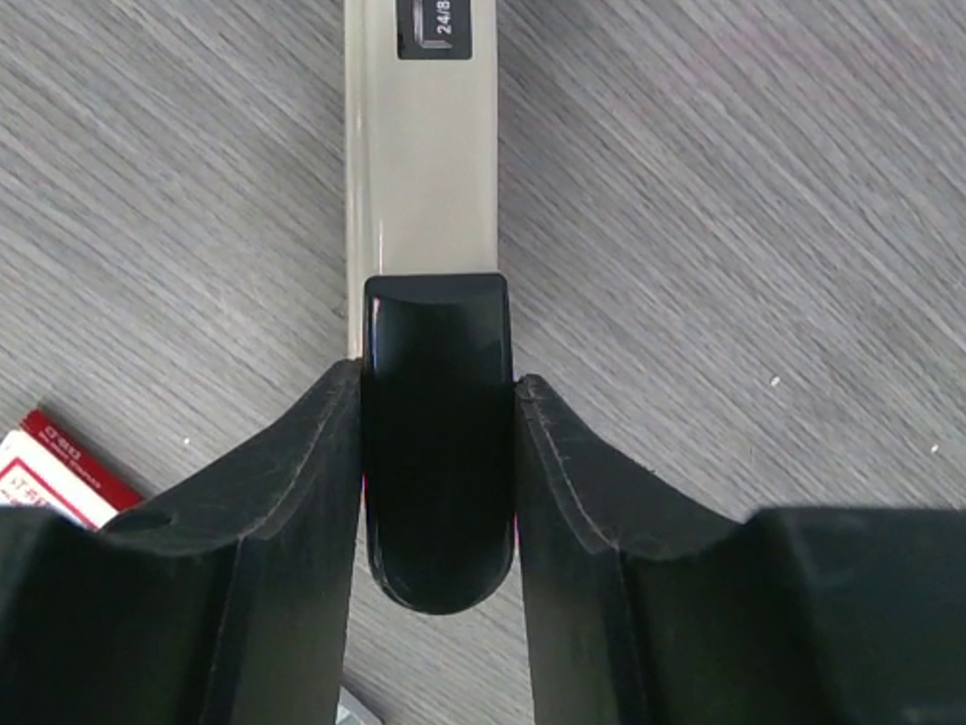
1. My fingers vs the long beige bar at column 425, row 122: how far apart, left to right?
left by 0.2 centimeters
2. how far forward along the gripper's axis is the long beige bar at column 425, row 122 relative to the finger tips
2.7 centimeters
